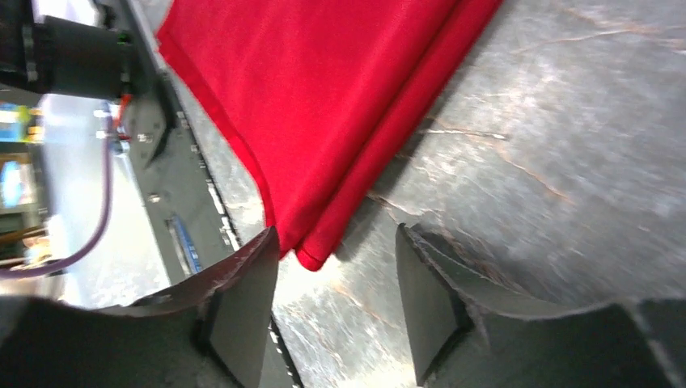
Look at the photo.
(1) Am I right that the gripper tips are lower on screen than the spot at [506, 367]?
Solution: No.
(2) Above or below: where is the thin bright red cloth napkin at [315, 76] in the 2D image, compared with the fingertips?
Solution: Above.
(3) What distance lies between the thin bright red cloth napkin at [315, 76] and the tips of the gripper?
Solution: 8.3cm.
